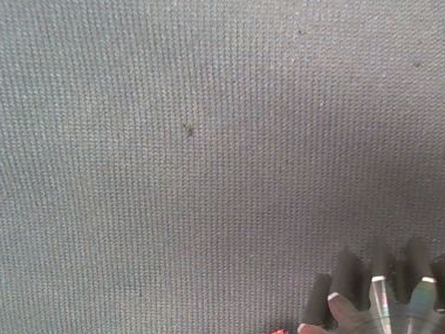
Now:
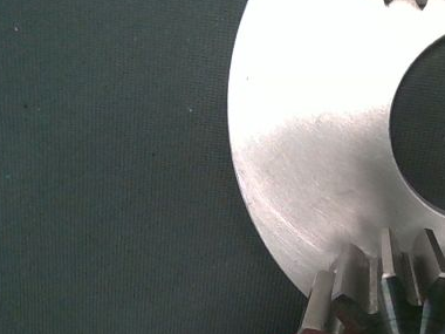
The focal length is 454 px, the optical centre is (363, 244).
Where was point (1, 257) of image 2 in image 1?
out of view
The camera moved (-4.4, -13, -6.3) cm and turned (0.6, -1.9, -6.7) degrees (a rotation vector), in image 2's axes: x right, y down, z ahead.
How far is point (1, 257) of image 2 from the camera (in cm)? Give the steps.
Match in image 1: out of view, so can't triangulate
Estimated depth ≈ 14.1 cm
